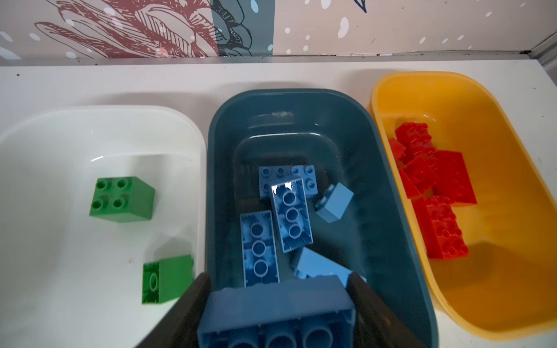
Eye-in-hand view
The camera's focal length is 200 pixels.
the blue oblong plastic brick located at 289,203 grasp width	0.032 m
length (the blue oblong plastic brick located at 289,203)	0.063 m
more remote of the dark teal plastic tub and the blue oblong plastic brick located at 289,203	the dark teal plastic tub
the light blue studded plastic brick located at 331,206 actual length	0.040 m
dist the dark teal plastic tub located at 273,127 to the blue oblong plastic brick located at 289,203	0.095 m
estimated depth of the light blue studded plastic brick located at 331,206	0.198 m
